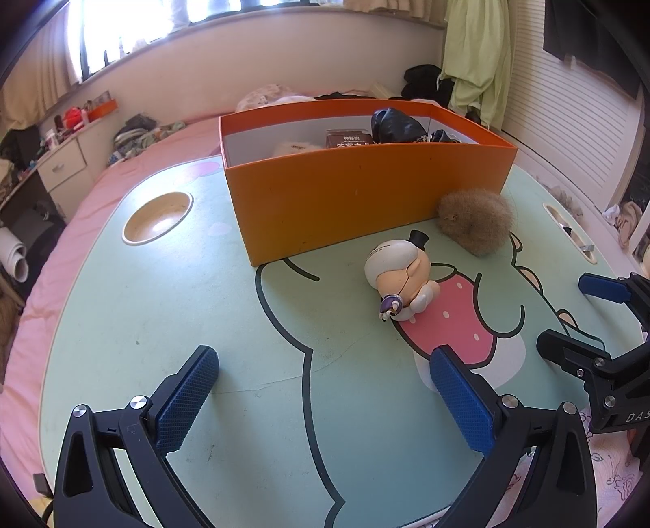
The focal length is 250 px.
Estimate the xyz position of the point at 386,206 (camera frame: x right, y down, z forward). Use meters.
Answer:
(0.040, -0.044, 0.151)

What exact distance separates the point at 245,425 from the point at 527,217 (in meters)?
0.30

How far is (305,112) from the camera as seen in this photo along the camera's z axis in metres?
0.20

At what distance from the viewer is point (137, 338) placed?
118mm

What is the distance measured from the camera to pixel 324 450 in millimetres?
87

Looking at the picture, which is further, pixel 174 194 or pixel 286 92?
pixel 286 92

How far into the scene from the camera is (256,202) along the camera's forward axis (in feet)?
0.37

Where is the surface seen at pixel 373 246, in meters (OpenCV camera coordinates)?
(0.033, -0.020, 0.163)

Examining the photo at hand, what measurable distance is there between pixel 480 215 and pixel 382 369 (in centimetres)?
11.4

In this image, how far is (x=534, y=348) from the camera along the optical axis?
0.362ft

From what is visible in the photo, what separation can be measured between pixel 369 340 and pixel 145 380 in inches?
4.84

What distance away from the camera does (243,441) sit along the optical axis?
3.47 inches

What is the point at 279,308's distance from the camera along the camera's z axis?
133mm

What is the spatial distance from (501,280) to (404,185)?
9.6cm

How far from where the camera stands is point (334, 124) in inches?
8.30

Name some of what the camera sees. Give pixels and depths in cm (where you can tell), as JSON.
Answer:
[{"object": "tan fur pompom", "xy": [473, 221], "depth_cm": 14.3}, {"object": "small figurine keychain", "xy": [400, 280], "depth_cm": 11.4}, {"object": "black plastic bag", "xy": [396, 124], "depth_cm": 16.1}, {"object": "brown packet", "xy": [348, 140]}, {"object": "lap table", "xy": [163, 325], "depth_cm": 12.4}, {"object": "orange cardboard box", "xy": [358, 195], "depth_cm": 13.5}]

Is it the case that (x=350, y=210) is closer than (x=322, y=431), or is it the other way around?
(x=322, y=431)

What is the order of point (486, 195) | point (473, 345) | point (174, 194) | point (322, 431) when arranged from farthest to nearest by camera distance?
1. point (174, 194)
2. point (486, 195)
3. point (473, 345)
4. point (322, 431)
